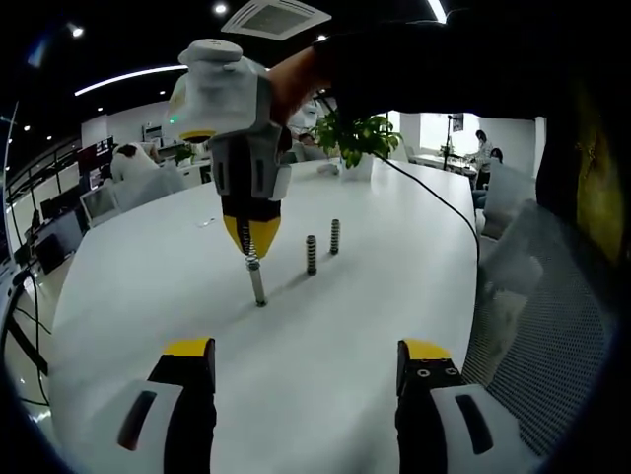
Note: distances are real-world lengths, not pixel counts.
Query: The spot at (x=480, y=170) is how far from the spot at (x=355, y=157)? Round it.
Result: Roughly 307 cm in a straight line.
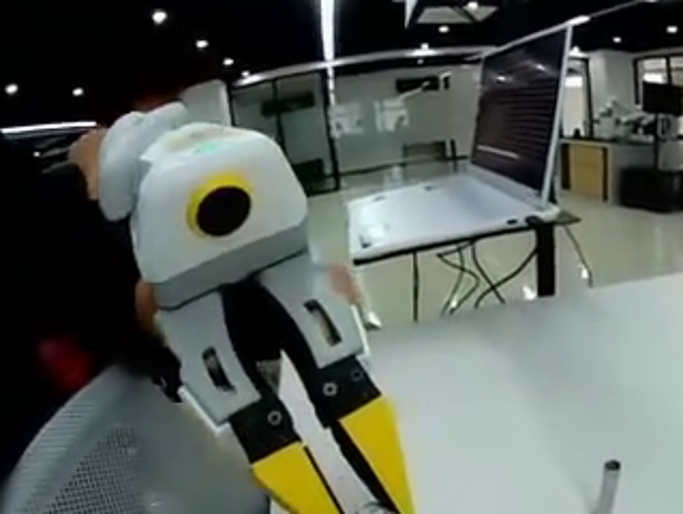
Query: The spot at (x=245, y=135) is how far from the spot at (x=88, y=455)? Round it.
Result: Roughly 22 cm in a straight line.
